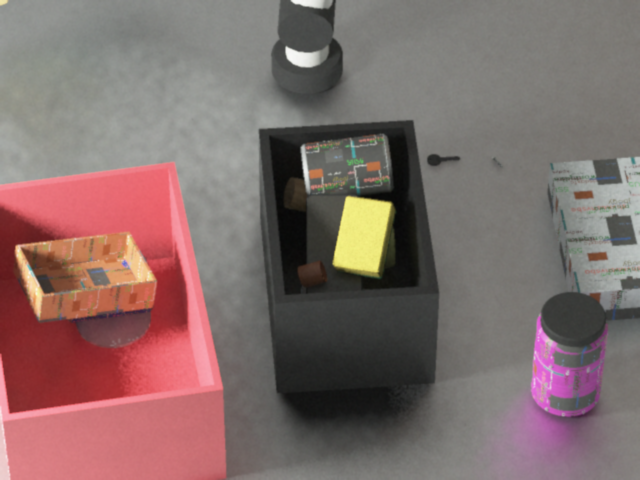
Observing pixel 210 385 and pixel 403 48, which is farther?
pixel 403 48

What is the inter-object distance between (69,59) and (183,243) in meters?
0.554

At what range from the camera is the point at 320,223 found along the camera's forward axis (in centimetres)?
347.7

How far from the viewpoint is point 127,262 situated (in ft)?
11.489

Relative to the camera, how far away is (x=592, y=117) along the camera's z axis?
3.795m

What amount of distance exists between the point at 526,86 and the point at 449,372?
53.3 centimetres

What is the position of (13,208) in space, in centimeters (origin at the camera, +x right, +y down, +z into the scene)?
(-38.8, -4.0, 349.2)

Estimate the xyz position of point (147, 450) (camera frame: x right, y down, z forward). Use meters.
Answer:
(-0.206, 0.252, 3.301)

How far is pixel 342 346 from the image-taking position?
3.405 metres

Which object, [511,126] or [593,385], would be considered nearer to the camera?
[593,385]

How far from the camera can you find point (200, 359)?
340.2 cm

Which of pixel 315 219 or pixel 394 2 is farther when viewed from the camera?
pixel 394 2

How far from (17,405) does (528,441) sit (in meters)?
0.637

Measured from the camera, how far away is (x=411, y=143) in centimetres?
352.1

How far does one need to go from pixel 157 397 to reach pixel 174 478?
0.512 ft

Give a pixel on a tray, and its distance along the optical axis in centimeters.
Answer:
(84, 277), 346.6 centimeters

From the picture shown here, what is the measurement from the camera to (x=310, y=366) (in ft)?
11.245

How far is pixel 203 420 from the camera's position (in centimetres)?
328.0

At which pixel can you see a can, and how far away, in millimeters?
(348,166), 3485 millimeters
